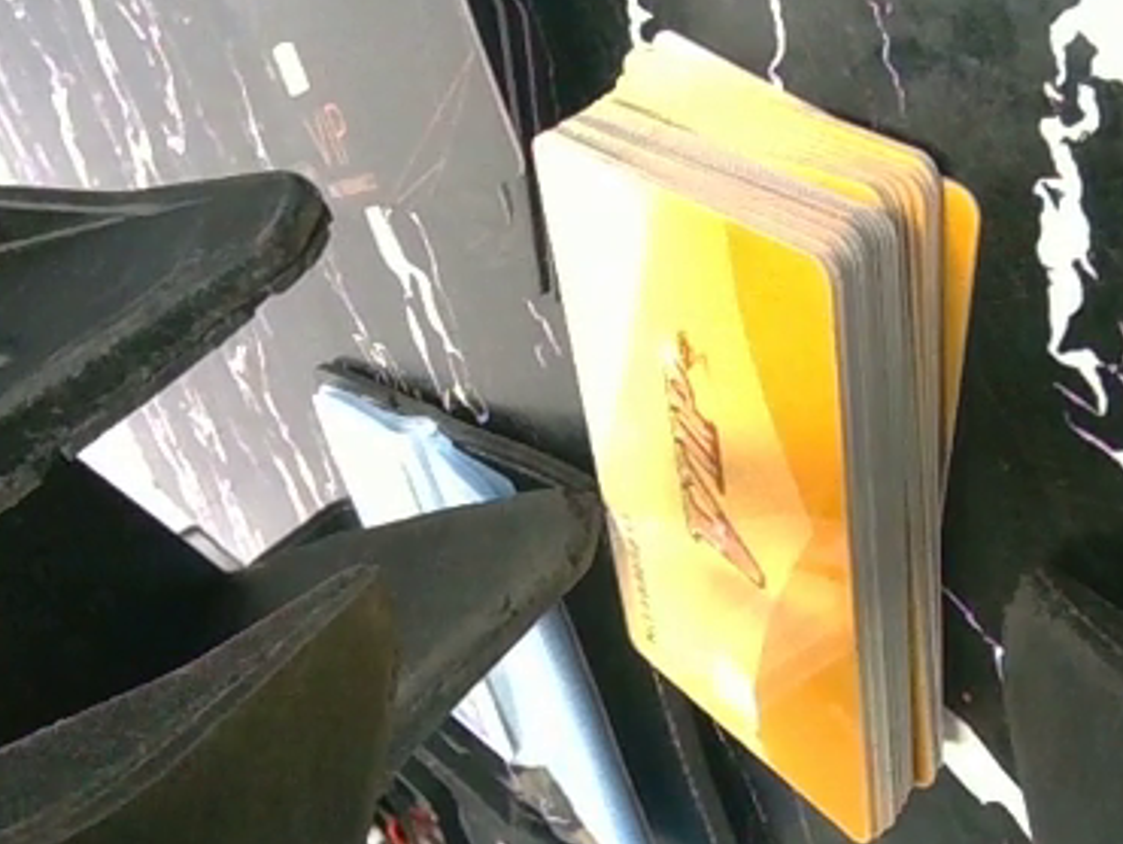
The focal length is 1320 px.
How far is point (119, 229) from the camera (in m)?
0.149
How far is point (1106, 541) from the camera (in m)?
0.137
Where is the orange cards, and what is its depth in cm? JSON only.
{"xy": [763, 499], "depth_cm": 15.4}
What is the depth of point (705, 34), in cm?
15.5
